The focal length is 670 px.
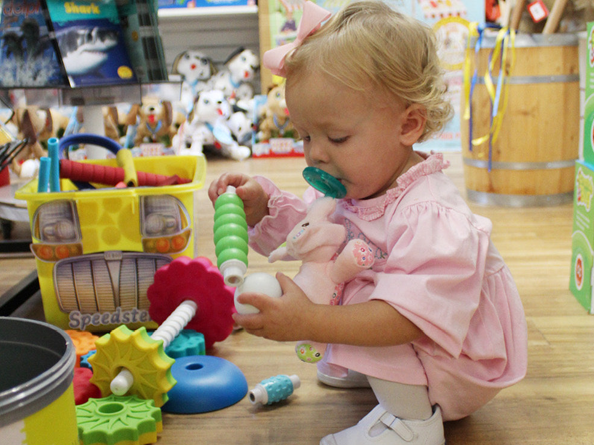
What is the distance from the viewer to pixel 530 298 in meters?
1.30

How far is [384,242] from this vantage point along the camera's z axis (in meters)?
0.84

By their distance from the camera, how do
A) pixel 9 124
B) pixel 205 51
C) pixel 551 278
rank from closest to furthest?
1. pixel 551 278
2. pixel 9 124
3. pixel 205 51

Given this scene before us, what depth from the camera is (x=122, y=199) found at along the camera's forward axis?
1.15 metres

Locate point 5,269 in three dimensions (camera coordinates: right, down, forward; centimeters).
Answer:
(-68, 11, 158)

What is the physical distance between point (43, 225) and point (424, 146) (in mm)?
2094

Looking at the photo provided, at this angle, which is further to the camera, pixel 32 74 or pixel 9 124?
pixel 9 124

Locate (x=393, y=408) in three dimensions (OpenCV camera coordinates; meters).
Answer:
(0.12, 0.23, 0.81)

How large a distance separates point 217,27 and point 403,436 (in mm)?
2940

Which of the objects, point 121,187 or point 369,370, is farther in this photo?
point 121,187

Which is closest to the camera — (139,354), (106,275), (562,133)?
(139,354)

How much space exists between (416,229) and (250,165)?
2169mm

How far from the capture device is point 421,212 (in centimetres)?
76

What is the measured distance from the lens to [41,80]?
1.32 meters

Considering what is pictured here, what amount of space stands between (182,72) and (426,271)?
8.81 ft

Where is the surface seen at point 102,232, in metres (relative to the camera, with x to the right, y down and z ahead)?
(-0.34, 0.02, 1.17)

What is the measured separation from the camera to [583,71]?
2220mm

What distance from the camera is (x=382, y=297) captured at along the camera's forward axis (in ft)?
2.36

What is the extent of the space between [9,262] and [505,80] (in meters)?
1.47

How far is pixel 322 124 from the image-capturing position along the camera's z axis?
787 millimetres

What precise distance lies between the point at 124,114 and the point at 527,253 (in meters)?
1.90

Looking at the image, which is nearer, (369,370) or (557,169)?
(369,370)

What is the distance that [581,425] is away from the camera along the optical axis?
860 millimetres
